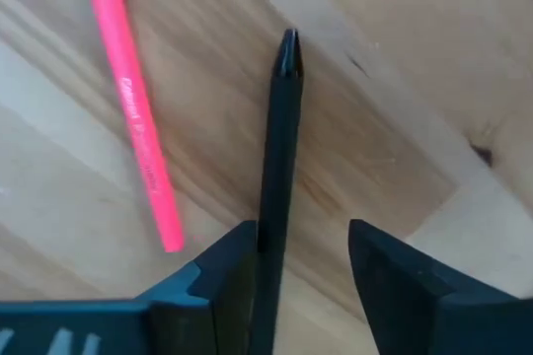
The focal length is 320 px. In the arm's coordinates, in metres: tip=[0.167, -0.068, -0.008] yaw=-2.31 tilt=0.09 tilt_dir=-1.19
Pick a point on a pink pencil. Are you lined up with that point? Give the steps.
Pink pencil: at (139, 124)
Spot straight below the gripper: (305, 225)
Offset right in the picture ~ -0.054 m
Offset up in the picture ~ 0.036 m
Picture right, in the arm's axes = (cos(yaw), sin(yaw)) = (cos(-2.31), sin(-2.31)) = (-0.674, -0.739)
Picture up, in the arm's axes = (-sin(yaw), cos(yaw)) = (0.739, -0.674)
Move = offset right * picture right + offset up * picture up = -0.054 * (-0.674, -0.739) + 0.036 * (0.739, -0.674) = (0.063, 0.016) m
New position = tip + move = (0.167, -0.068) + (0.063, 0.016) = (0.230, -0.052) m
Distance to move = sqrt(0.063**2 + 0.016**2) = 0.065 m
Lined up (within 0.02 m)? 0.065 >= 0.02, so no
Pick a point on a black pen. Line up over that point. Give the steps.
Black pen: at (278, 148)
Spot straight below the gripper: (305, 225)
Offset right in the picture ~ -0.010 m
Offset up in the picture ~ 0.029 m
Picture right, in the arm's axes = (cos(yaw), sin(yaw)) = (cos(-2.31), sin(-2.31)) = (-0.674, -0.739)
Picture up, in the arm's axes = (-sin(yaw), cos(yaw)) = (0.739, -0.674)
Move = offset right * picture right + offset up * picture up = -0.010 * (-0.674, -0.739) + 0.029 * (0.739, -0.674) = (0.028, -0.012) m
New position = tip + move = (0.167, -0.068) + (0.028, -0.012) = (0.195, -0.080) m
Distance to move = sqrt(0.028**2 + (-0.012)**2) = 0.030 m
Lined up before moving (within 0.02 m)? 0.030 >= 0.02, so no
